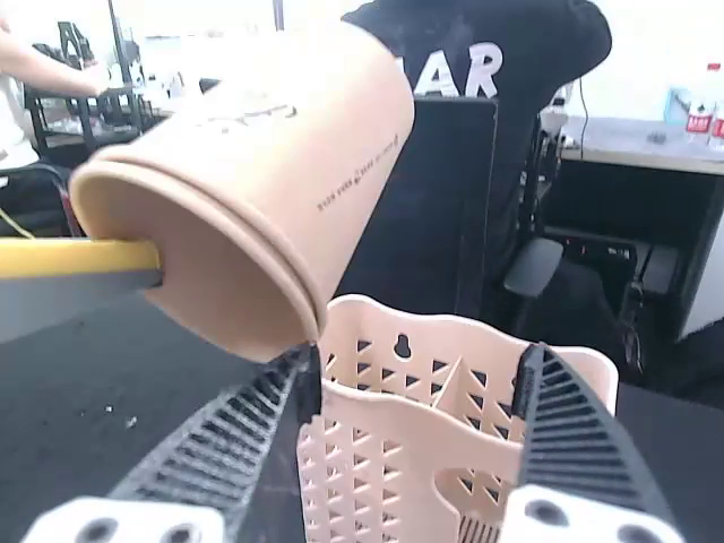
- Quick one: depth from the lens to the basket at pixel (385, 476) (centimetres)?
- 25.4 centimetres
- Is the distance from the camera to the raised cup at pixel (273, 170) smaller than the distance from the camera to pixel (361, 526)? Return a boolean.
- True
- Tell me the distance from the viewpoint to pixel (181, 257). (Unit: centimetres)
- 15.2 centimetres
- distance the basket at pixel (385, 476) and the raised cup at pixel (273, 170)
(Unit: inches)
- 7.0 inches
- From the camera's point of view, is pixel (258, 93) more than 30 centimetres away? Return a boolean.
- False
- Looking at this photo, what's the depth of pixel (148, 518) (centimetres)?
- 7.4 centimetres
